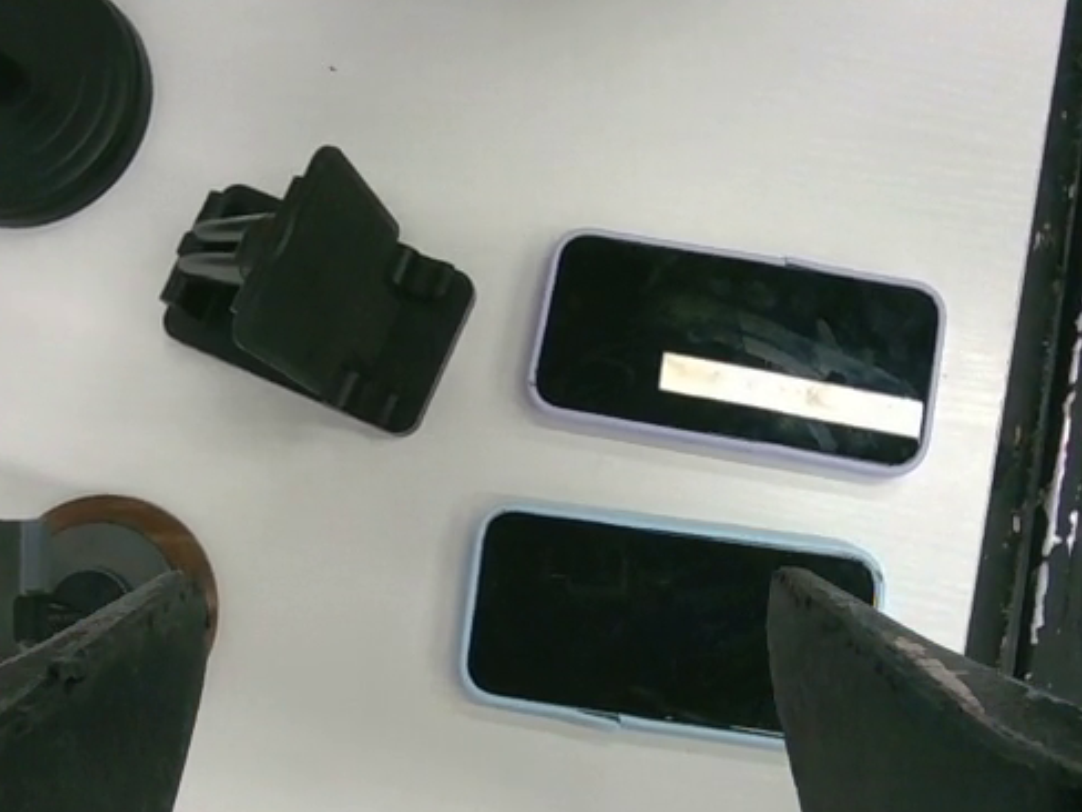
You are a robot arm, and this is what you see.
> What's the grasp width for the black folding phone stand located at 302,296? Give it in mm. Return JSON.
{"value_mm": 72}
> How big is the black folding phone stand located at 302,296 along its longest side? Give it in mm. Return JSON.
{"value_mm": 107}
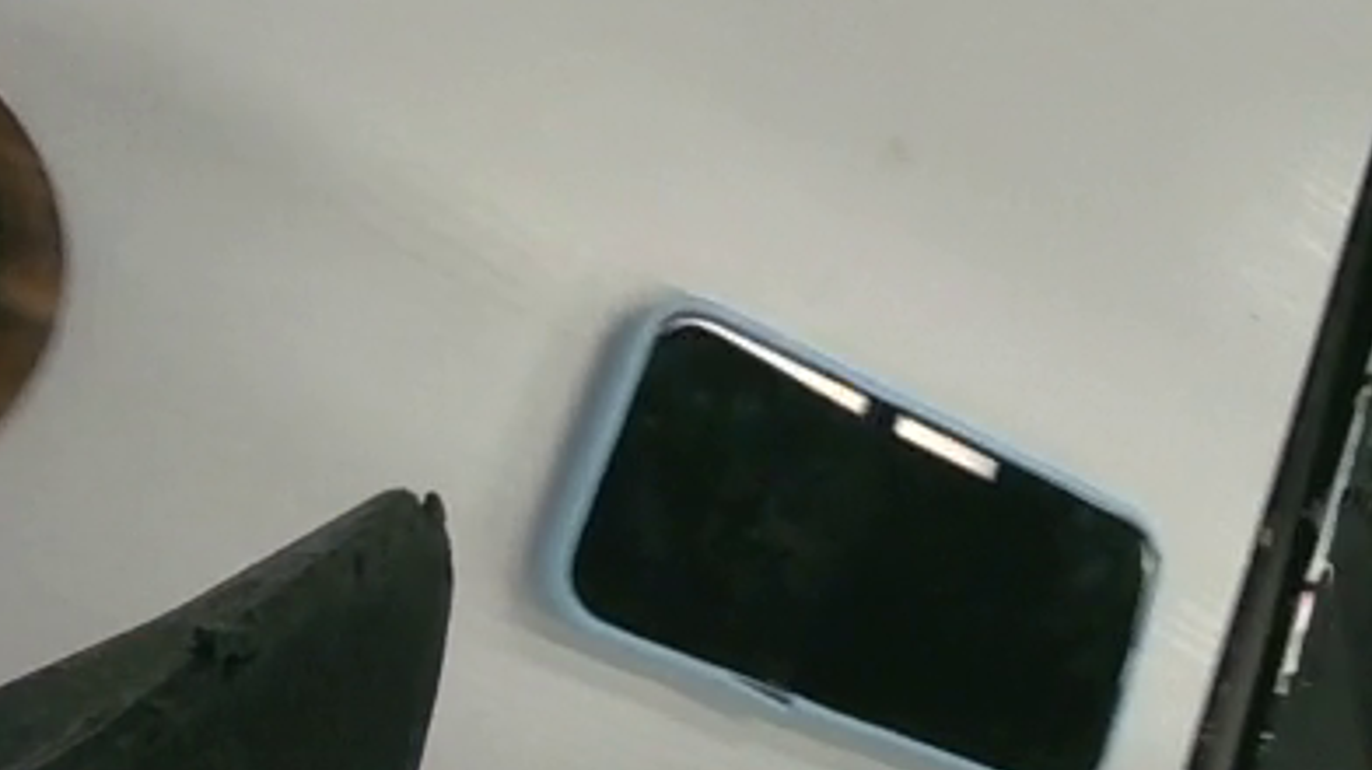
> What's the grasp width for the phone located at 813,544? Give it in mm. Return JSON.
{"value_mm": 75}
